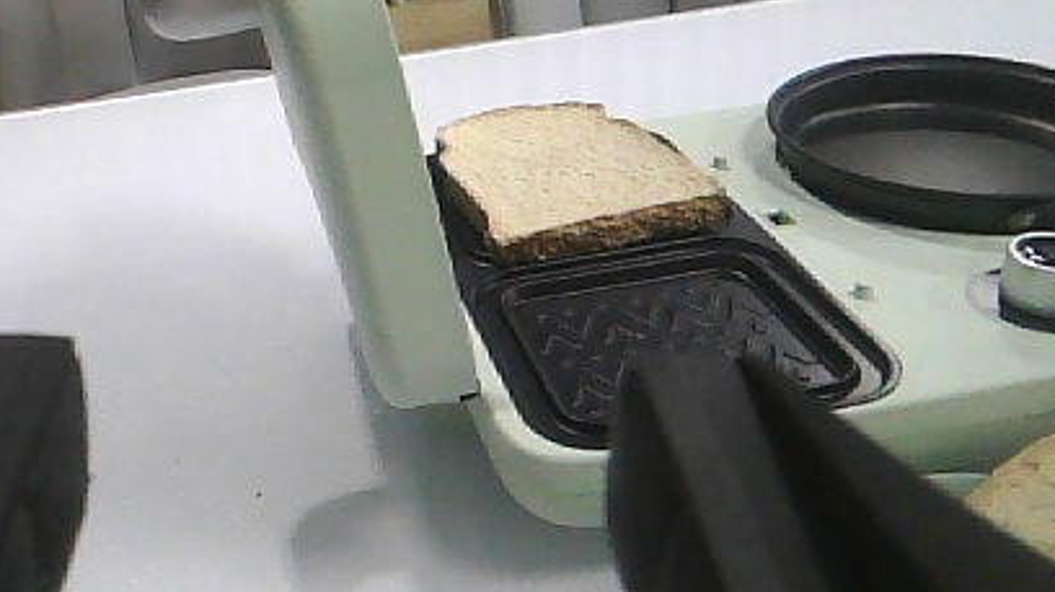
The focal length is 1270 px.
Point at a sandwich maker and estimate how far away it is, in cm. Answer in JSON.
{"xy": [818, 283], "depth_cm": 50.4}
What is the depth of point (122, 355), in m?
0.612
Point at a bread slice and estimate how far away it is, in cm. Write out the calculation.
Position in the image: (552, 179)
Endpoints: (454, 196), (683, 157)
Span in pixels = √((683 − 454)² + (196 − 157)²) = 232 px
Real span ≈ 10.8 cm
Depth = focal length × real span ÷ span in pixels = 1270 × 10.8 ÷ 232 = 59.1 cm
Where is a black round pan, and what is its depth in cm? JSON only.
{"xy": [932, 140], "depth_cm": 62.3}
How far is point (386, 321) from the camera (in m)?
0.382
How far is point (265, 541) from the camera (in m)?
0.483
